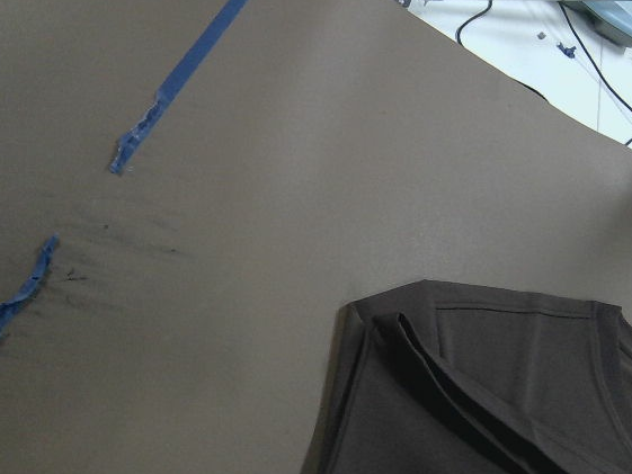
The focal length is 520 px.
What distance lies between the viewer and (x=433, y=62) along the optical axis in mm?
407

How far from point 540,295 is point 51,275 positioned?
0.29 m

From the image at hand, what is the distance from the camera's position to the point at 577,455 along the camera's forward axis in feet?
0.98

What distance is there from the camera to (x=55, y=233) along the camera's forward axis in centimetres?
24.3

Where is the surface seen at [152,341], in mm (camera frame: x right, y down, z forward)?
(-74, 48, 238)

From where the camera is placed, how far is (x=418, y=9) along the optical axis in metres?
0.61

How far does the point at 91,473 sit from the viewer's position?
207 mm

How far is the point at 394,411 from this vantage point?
26.8 centimetres

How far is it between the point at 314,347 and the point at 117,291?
0.10 m

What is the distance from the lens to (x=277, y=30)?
1.168 ft

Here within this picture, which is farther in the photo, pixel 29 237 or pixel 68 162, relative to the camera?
pixel 68 162

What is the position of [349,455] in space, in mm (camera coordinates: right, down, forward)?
(16, 105, 249)

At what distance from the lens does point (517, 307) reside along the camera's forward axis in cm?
33.0

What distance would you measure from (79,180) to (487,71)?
326 millimetres

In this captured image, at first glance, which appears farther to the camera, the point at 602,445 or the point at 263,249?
the point at 602,445

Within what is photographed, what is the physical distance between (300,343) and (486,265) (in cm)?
14.3

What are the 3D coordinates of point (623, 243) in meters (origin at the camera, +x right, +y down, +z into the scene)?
(0.237, 0.005, 0.400)

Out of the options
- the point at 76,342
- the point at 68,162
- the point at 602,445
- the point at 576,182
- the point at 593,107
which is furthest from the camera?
the point at 593,107

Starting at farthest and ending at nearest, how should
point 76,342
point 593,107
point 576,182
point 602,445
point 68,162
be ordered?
1. point 593,107
2. point 576,182
3. point 602,445
4. point 68,162
5. point 76,342

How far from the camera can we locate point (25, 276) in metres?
0.23

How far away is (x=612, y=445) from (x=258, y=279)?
0.24 m

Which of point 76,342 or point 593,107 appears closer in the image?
point 76,342

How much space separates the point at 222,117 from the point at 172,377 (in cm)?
15.1
